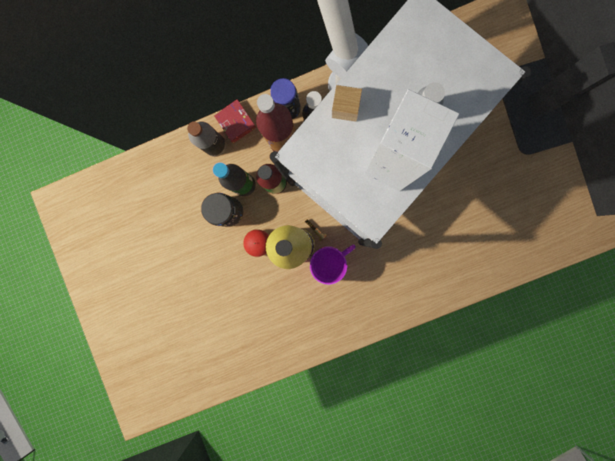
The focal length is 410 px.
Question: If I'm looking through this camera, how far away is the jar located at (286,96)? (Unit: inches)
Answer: The distance from the camera to the jar located at (286,96) is 36 inches.

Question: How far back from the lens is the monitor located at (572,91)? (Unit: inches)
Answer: The distance from the camera to the monitor located at (572,91) is 33 inches.

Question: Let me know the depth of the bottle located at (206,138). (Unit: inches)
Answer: By my estimate, the bottle located at (206,138) is 37 inches from the camera.

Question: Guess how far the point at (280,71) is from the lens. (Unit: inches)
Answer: The point at (280,71) has a depth from the camera of 66 inches.

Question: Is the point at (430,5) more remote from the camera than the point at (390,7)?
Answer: no

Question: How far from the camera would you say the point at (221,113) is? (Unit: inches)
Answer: The range from the camera to the point at (221,113) is 41 inches.

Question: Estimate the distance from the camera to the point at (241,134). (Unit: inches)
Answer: The point at (241,134) lies at roughly 40 inches from the camera.

